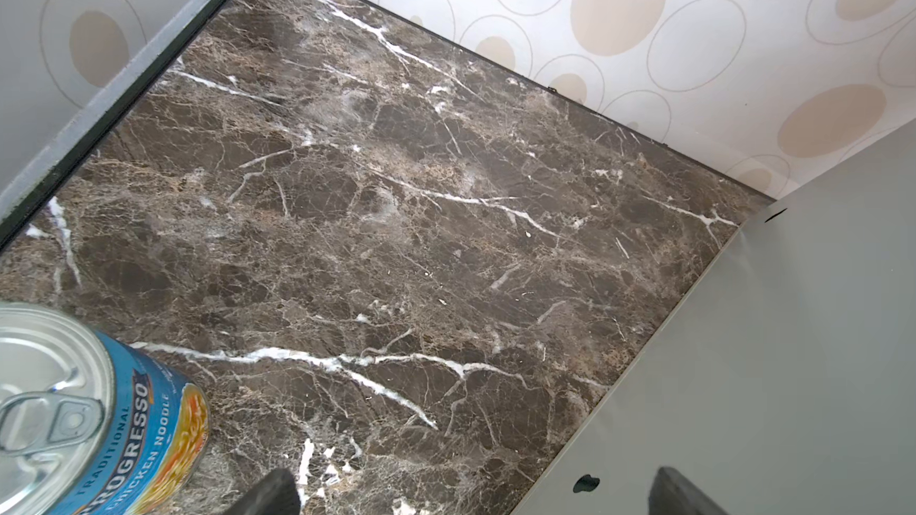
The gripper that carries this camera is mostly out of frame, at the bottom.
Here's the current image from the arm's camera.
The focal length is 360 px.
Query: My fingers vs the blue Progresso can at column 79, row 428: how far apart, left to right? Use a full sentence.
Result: The horizontal offset in the image from the tool tip to the blue Progresso can at column 79, row 428 is 145 millimetres left.
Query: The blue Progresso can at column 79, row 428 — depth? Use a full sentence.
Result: The range from the camera to the blue Progresso can at column 79, row 428 is 132 millimetres.
